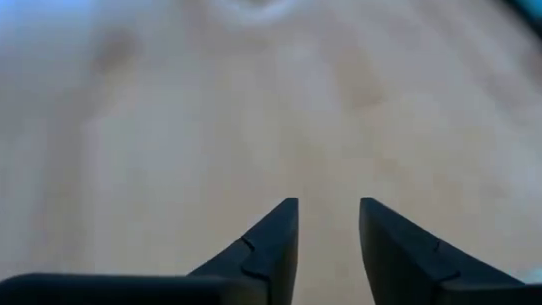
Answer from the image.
Between point (29, 112) and point (125, 212), the lens is nearest to point (125, 212).
From the camera's viewpoint, the farther of point (132, 12) and point (533, 235) is point (132, 12).
Point (345, 156) is at a depth of 280 mm.
As far as I can tell, point (140, 141) is 301 mm from the camera.
